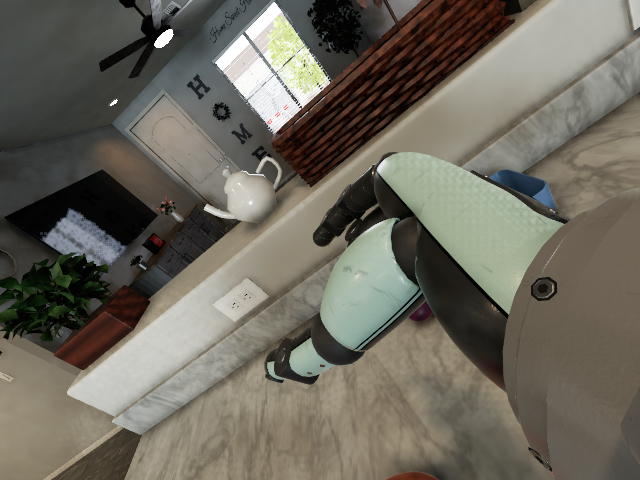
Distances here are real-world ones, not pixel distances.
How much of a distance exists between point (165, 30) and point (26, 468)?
189.25 inches

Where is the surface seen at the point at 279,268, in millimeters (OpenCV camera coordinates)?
(-95, 67, 707)

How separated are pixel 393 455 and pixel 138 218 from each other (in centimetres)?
472.4

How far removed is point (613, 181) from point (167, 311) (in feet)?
3.037

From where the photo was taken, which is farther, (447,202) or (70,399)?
(70,399)

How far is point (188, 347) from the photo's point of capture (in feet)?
2.600

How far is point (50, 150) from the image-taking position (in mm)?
3822

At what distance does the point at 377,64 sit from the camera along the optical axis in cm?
56.1

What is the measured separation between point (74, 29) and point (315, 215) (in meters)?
3.304

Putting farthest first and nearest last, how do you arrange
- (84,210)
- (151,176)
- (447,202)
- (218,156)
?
1. (218,156)
2. (151,176)
3. (84,210)
4. (447,202)

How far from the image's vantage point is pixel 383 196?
0.113 m

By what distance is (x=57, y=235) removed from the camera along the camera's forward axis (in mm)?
3107

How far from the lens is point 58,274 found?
2.472 feet

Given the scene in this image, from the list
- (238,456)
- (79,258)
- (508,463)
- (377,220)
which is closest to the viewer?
(377,220)

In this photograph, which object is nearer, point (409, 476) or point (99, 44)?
point (409, 476)

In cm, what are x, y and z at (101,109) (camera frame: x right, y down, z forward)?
(-321.7, -192.1, 444.2)

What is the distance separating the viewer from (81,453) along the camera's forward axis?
3264 mm

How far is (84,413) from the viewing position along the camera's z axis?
2.988 meters

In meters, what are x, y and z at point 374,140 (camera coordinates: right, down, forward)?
(0.111, -0.202, 0.613)

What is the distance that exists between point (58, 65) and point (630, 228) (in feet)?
13.229

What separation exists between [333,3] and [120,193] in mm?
3987

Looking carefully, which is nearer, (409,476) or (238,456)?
(409,476)

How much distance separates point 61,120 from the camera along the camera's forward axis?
147.55 inches
